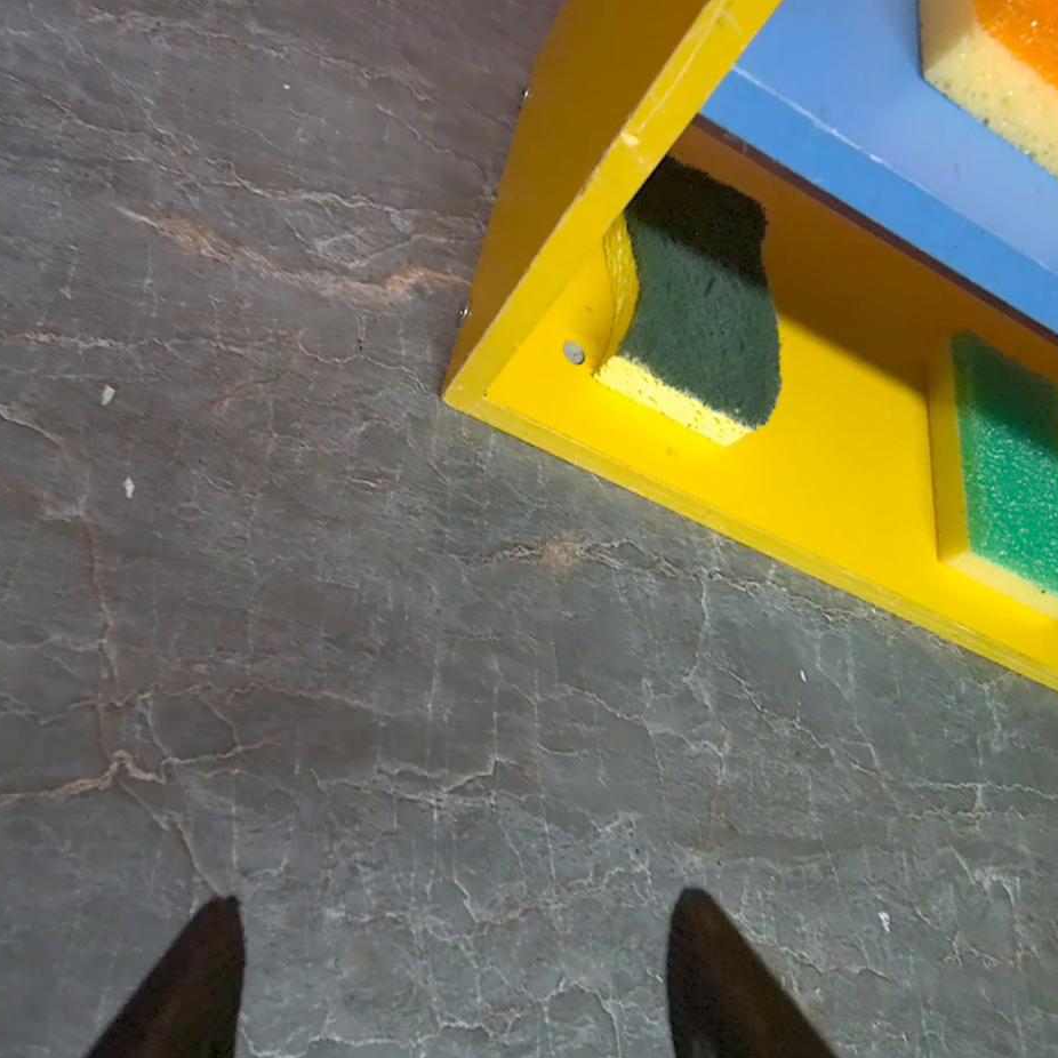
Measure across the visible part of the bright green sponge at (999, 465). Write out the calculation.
Real span ≈ 12.2 cm
Endpoints: (976, 334), (1024, 603)
Span in the image = sqrt((1024 - 976)^2 + (603 - 334)^2) = 273 px
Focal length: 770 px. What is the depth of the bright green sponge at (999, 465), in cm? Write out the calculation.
Depth = focal length * real span / span in the image = 770 * 12.2 / 273 = 34.4 cm
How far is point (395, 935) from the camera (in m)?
0.209
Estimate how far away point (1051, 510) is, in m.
0.345
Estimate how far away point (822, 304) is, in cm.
37.1
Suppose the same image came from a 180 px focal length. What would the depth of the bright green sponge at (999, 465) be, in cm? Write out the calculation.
Depth = focal length * real span / span in the image = 180 * 12.2 / 273 = 8.0 cm
